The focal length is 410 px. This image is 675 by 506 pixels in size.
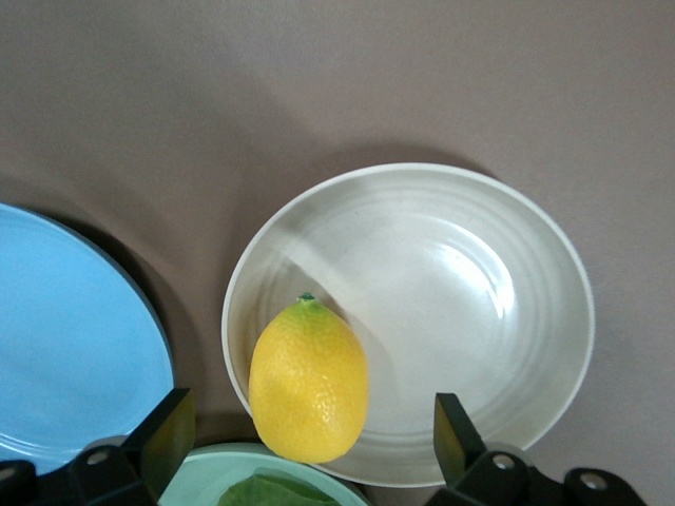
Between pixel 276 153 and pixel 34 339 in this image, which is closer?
pixel 276 153

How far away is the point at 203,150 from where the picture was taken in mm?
217

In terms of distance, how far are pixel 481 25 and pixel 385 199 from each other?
9.3 centimetres

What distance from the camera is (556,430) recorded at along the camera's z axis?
26.4cm

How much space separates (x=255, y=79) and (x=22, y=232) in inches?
6.22

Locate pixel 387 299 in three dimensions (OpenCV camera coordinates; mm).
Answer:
(27, 24, 235)

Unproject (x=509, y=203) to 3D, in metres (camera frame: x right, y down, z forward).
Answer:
(0.083, -0.026, 0.199)

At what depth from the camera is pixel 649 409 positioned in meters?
0.255

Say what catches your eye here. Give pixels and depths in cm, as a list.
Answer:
- lemon [308, 381]: 19.1 cm

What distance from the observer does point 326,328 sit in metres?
0.205

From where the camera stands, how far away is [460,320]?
23.7 centimetres

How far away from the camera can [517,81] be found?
0.650ft

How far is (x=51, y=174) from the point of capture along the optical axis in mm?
225

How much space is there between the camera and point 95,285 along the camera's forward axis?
0.238 metres

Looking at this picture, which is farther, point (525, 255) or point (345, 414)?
point (525, 255)

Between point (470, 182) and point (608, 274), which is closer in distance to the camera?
point (470, 182)

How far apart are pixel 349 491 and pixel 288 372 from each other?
0.409 feet

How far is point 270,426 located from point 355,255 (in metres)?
0.098
